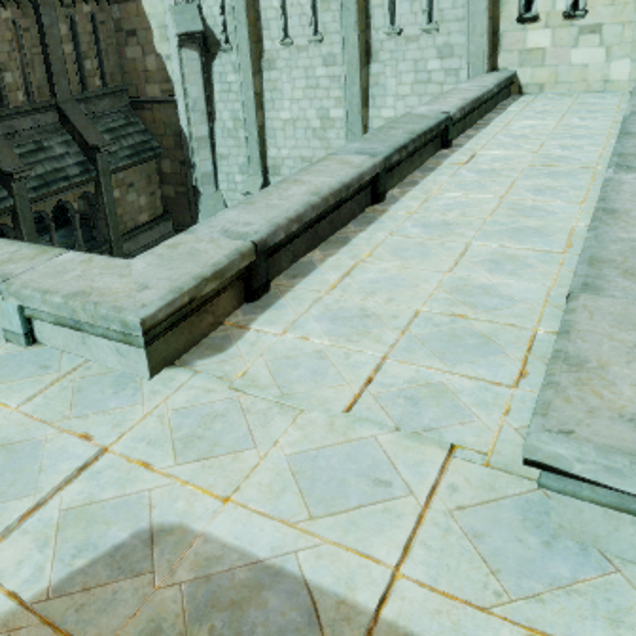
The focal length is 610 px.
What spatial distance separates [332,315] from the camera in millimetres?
5263

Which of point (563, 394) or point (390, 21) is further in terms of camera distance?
point (390, 21)

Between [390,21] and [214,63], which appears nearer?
[390,21]

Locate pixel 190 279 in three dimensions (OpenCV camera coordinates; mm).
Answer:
(-1000, -304, 4619)

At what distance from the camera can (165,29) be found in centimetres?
1815

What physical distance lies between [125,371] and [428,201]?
482 centimetres

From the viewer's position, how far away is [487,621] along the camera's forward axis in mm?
2875

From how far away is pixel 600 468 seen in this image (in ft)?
9.48

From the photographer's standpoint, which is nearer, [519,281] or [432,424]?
[432,424]

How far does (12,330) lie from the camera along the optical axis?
16.2ft

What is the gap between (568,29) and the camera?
14.1 meters

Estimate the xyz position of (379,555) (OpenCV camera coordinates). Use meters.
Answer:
(0.25, 1.07, 3.13)

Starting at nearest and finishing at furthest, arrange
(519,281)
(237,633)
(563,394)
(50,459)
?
(237,633) < (563,394) < (50,459) < (519,281)

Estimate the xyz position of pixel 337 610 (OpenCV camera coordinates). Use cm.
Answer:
(5, 121, 288)

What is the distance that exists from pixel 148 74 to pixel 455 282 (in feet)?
56.4

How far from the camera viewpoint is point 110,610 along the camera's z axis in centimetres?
287

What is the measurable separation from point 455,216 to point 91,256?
14.0 feet

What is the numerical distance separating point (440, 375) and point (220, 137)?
16.5 meters

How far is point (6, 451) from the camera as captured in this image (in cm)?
378

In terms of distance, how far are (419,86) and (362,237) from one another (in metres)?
10.6

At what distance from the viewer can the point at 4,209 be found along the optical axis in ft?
49.0

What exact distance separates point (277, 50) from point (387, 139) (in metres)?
10.2

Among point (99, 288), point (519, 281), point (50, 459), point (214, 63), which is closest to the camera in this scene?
point (50, 459)
